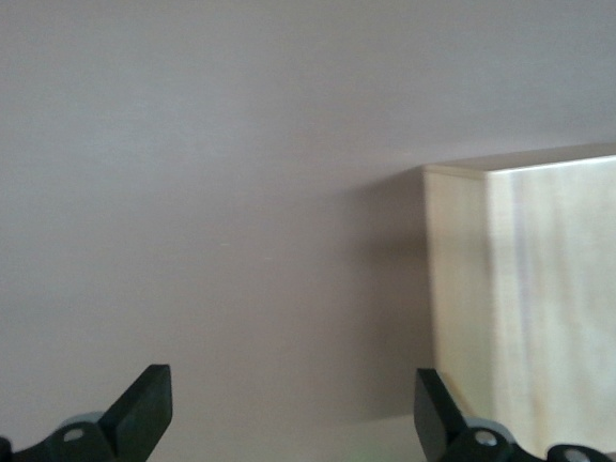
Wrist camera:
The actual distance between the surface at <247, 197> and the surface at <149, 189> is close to 5.6 inches.
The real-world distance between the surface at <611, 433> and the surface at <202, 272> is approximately 22.1 inches.
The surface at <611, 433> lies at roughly 18.1 inches from the camera.
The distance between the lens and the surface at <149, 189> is 23.9 inches.
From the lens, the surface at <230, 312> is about 25.4 inches away.
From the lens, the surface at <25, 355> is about 25.5 inches away.
